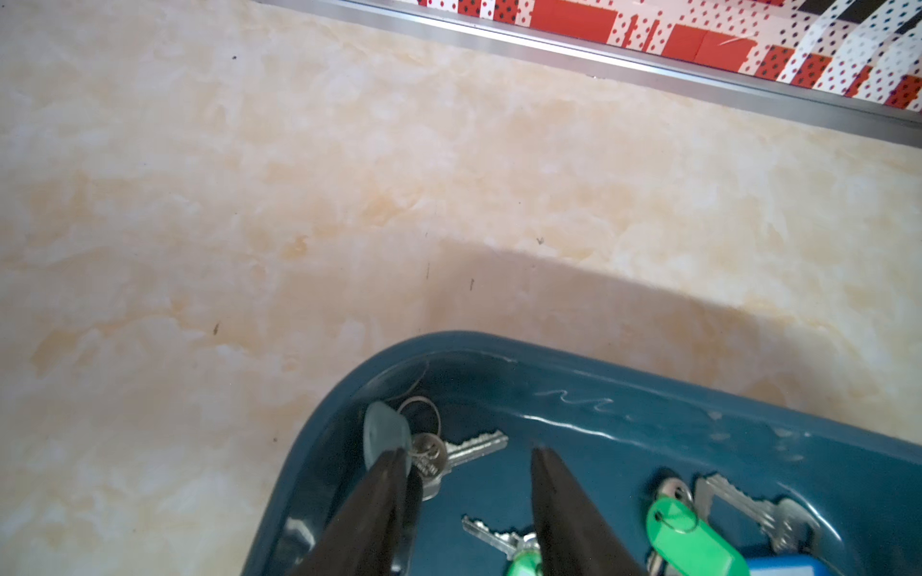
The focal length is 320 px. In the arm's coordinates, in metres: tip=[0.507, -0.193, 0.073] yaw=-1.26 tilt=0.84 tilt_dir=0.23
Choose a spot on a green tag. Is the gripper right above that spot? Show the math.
Green tag: at (686, 541)
Where the gripper would land: (454, 449)
Offset right in the image ≈ 0.098 m
Offset up in the image ≈ -0.032 m
Image right, in the arm's axes = (cos(yaw), sin(yaw)) = (cos(-1.26), sin(-1.26)) = (0.306, -0.952)
Image up, in the arm's axes = (-sin(yaw), cos(yaw)) = (0.952, 0.306)
Move = offset right · image right + offset up · image up = 0.098 · (0.306, -0.952) + (-0.032) · (0.952, 0.306) = (0.000, -0.103) m
New position = tip + move = (0.507, -0.193) + (0.000, -0.103) = (0.507, -0.296) m
Length of the move = √(0.000² + (-0.103)²) = 0.103 m
Lined up (within 0.02 m)? 0.103 ≥ 0.02, so no
